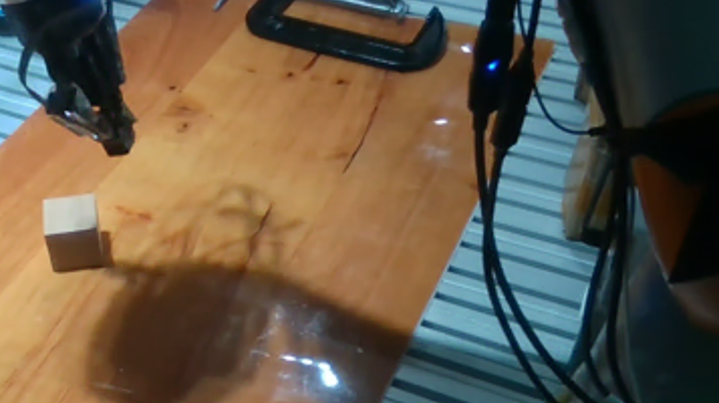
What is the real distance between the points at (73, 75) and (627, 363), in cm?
48.4
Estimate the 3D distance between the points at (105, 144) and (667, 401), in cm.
50.5
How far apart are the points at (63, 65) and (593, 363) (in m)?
0.475
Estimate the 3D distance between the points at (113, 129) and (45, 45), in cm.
11.0
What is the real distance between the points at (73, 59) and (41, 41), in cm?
3.3
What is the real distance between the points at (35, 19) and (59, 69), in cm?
4.7
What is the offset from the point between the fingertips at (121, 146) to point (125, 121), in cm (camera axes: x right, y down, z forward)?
0.5, -1.9, -1.4
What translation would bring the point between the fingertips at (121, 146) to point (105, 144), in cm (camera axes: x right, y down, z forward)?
-1.1, 0.3, -2.4
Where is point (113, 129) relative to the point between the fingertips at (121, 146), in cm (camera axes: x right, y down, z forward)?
-0.4, -0.8, -3.0
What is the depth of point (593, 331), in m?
0.708
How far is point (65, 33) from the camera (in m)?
0.728
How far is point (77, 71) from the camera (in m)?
0.761
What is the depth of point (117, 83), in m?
0.831
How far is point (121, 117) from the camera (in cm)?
83.6
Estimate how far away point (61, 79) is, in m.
0.752
